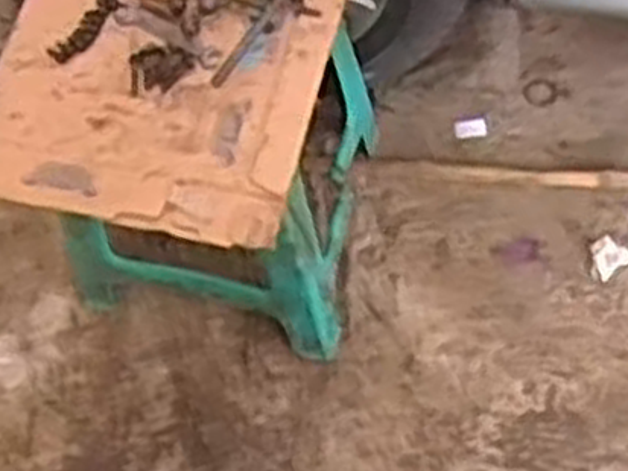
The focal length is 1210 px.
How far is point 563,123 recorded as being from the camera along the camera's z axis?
152.5 centimetres

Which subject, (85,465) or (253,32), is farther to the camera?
(85,465)

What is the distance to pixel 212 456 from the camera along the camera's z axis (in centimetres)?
138.9

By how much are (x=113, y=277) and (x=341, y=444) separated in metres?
0.342

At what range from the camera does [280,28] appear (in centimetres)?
107.3

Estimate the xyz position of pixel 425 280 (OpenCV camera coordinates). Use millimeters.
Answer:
(134, 54, 1461)

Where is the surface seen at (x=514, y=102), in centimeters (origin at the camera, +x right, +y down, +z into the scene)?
(25.2, -16.7, 152.9)

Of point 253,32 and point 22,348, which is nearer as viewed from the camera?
point 253,32

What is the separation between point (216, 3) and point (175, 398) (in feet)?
1.734

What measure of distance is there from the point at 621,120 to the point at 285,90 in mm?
631

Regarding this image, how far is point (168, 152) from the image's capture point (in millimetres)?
1034

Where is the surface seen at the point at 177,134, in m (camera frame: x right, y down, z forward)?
(-0.117, -0.086, 1.038)

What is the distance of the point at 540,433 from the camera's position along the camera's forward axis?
1373 mm

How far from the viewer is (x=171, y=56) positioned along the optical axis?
1.066 metres

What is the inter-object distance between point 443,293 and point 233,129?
499 millimetres

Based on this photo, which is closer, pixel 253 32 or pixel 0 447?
pixel 253 32

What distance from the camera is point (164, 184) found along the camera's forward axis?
3.359 ft

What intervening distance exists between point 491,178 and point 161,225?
0.598 metres

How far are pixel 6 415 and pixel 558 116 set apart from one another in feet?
2.531

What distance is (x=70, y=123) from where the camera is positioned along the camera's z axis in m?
1.049

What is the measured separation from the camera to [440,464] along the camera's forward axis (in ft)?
4.478
